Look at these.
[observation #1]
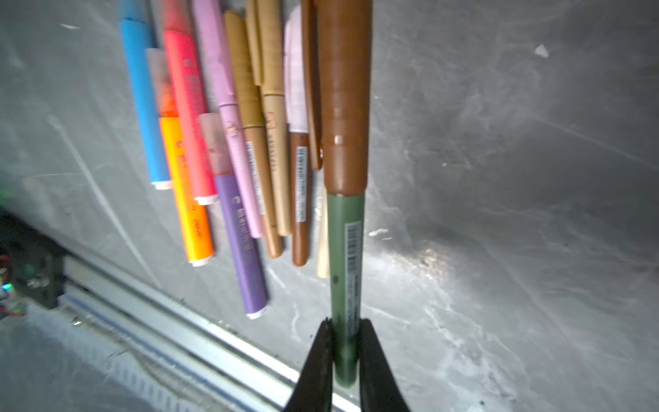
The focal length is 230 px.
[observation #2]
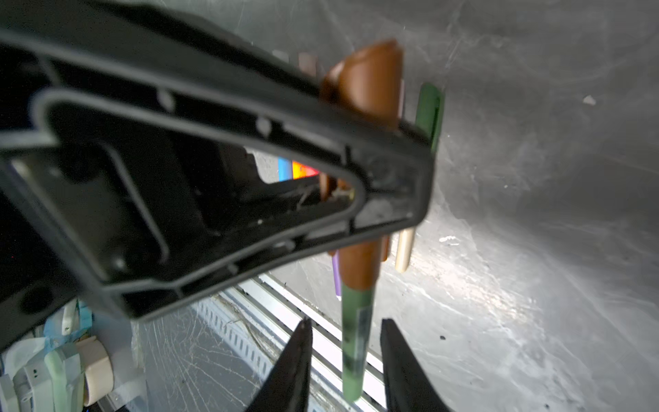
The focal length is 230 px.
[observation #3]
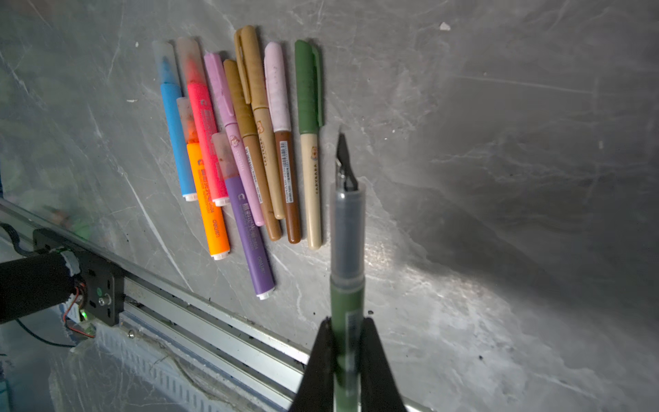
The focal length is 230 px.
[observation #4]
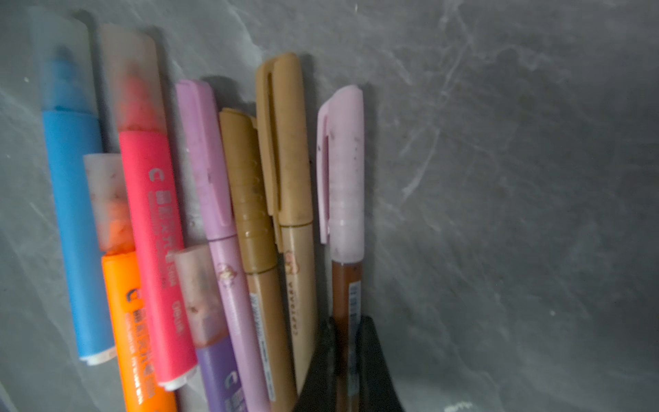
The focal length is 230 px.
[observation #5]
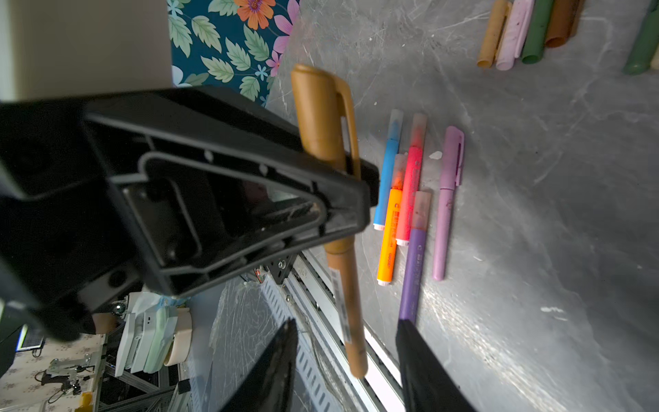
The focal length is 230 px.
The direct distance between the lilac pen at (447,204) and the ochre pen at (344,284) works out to 0.16 m.
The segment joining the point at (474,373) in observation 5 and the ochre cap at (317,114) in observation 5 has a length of 0.23 m.
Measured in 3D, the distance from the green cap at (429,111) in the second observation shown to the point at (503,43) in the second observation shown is 0.06 m.
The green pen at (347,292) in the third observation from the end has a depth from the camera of 0.07 m.
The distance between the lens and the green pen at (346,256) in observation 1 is 0.07 m.
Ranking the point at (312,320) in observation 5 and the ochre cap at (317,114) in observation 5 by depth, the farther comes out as the point at (312,320) in observation 5.
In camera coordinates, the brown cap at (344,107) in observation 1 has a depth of 0.06 m.
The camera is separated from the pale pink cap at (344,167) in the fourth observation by 0.08 m.
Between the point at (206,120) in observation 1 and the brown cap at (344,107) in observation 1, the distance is 0.12 m.
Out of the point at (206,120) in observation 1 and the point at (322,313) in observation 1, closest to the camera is the point at (206,120) in observation 1.
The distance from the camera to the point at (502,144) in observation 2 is 0.16 m.
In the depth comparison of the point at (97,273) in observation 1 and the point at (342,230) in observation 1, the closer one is the point at (342,230) in observation 1.
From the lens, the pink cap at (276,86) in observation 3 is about 0.17 m away.
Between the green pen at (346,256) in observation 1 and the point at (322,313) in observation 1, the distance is 0.11 m.
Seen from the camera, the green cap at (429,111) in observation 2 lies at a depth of 0.17 m.
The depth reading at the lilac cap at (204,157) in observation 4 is 0.08 m.
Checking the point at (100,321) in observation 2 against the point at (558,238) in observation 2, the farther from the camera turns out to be the point at (100,321) in observation 2.
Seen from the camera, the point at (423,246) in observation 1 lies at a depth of 0.14 m.
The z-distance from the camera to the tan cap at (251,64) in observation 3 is 0.17 m.
